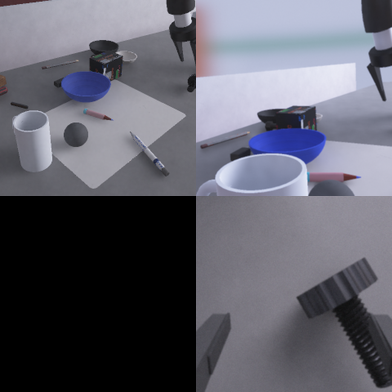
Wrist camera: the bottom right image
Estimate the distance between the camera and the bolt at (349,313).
7.3 inches.
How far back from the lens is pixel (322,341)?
8.4 inches.
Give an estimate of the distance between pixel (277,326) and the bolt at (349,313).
2.1 inches.
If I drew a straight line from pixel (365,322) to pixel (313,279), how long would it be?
1.9 inches.
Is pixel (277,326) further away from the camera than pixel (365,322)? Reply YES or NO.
YES.
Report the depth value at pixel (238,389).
8.4 inches.
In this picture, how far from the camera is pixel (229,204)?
8.4 inches.
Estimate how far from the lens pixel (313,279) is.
8.4 inches.
